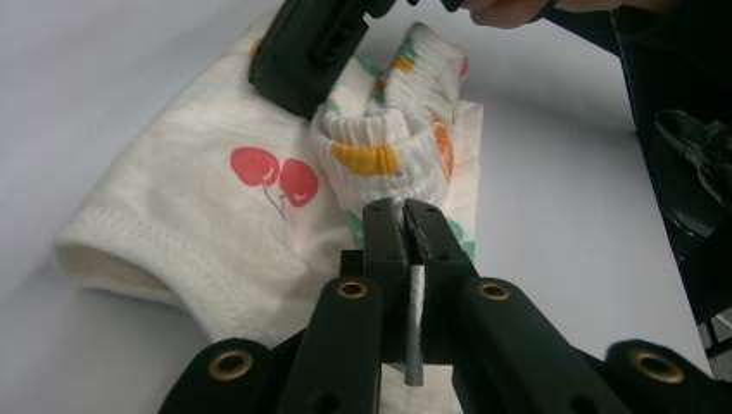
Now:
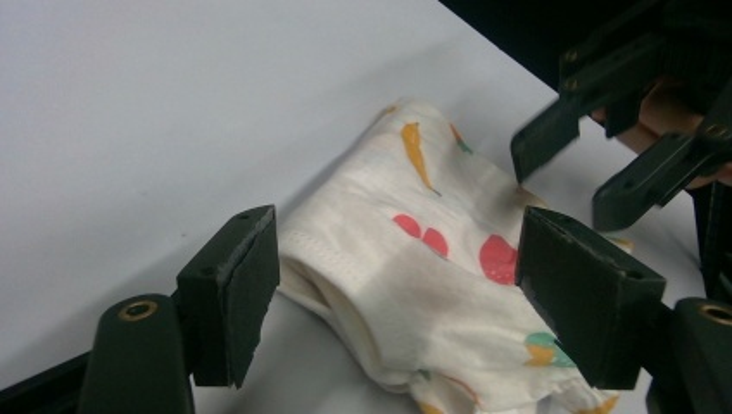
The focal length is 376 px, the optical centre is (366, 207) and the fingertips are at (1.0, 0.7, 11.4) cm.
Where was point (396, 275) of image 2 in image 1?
[228, 233]
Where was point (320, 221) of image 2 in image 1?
[121, 187]
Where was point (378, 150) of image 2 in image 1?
[214, 81]
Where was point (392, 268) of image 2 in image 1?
[222, 225]
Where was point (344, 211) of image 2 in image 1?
[154, 168]
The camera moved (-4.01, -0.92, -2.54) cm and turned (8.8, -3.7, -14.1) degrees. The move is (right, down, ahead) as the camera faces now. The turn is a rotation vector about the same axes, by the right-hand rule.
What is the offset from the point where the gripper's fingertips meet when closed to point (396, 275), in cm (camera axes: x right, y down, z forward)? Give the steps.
Match in image 1: (228, 233)
Lens distortion: small
With the camera's turn undone = (228, 233) rotated by (-8.8, 3.7, 14.1) degrees = (244, 259)
Shift in x = 244 - 396 = -152 px
Pixels from centre = 244 - 366 = -122 px
Depth = (focal length * move right - pixels from centre * move ahead) / shift = (376 * (-4.01) - (-122) * (-2.54)) / (-152) = (-1507.76 - 309.88) / (-152) = -1817.64 / (-152) = 12.0 cm
Right of the camera = (x - centre x) * depth / focal length = (396 - 366) * 12.0 / 376 = 1.0 cm
Down from the camera = (y - centre y) * depth / focal length = (275 - 207) * 12.0 / 376 = 2.2 cm
Offset = (right, down, depth) - fingertips = (1.0, 2.2, 12.0) - (1.0, 0.7, 11.4) = (0.0, 1.5, 0.6) cm
Would closing now pinch that exact spot? maybe
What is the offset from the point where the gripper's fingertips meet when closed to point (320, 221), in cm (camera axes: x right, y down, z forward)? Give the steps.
Match in image 1: (121, 187)
Lens distortion: small
With the camera's turn undone = (121, 187) rotated by (-8.8, 3.7, 14.1) degrees = (160, 190)
Shift in x = 160 - 320 = -160 px
Pixels from centre = 160 - 366 = -206 px
Depth = (focal length * move right - pixels from centre * move ahead) / shift = (376 * (-4.01) - (-206) * (-2.54)) / (-160) = (-1507.76 - 523.24) / (-160) = -2031 / (-160) = 12.7 cm
Right of the camera = (x - centre x) * depth / focal length = (320 - 366) * 12.7 / 376 = -1.6 cm
Down from the camera = (y - centre y) * depth / focal length = (221 - 207) * 12.7 / 376 = 0.5 cm
Offset = (right, down, depth) - fingertips = (-1.6, 0.5, 12.7) - (1.0, 0.7, 11.4) = (-2.6, -0.2, 1.3) cm
Would closing now pinch that exact spot? maybe
